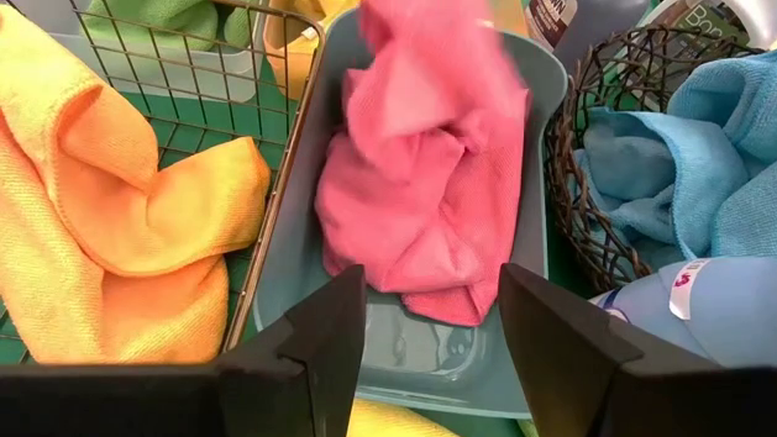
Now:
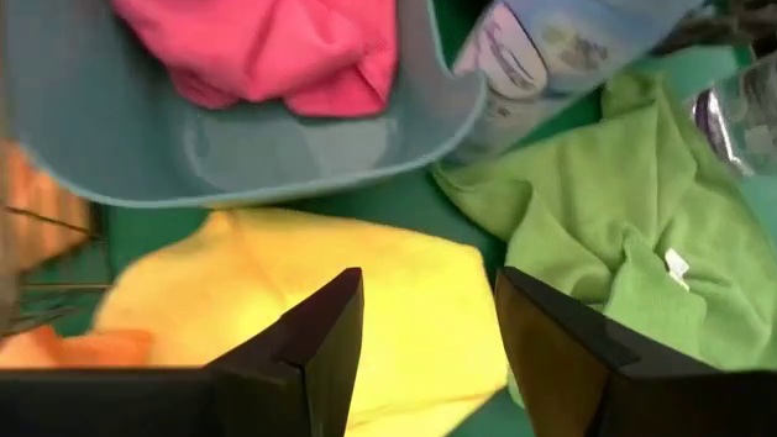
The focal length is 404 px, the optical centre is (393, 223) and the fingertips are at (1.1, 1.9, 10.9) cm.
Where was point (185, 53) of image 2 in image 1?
[348, 249]
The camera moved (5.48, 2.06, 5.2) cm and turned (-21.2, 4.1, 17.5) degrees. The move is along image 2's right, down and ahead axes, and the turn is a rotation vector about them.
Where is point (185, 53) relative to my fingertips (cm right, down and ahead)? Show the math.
In image 1: (348, 249)
Lens distortion: small
Without the rotation = (348, 249) rotated by (21.2, -4.1, -17.5) degrees = (303, 115)
Disparity in x = 303 - 185 = 118 px
Pixels from centre = 303 - 393 = -90 px
Depth = (focal length * move right - pixels from centre * move ahead) / disparity = (404 * 5.48 - (-90) * 5.2) / 118 = (2213.92 - (-468)) / 118 = 2681.92 / 118 = 22.7 cm
Right of the camera = (x - centre x) * depth / focal length = (185 - 393) * 22.7 / 404 = -11.7 cm
Down from the camera = (y - centre y) * depth / focal length = (53 - 223) * 22.7 / 404 = -9.6 cm
Offset = (right, down, depth) - fingertips = (-11.7, -9.6, 22.7) - (1.1, 1.9, 10.9) = (-12.8, -11.5, 11.8) cm
Between the fingers? no
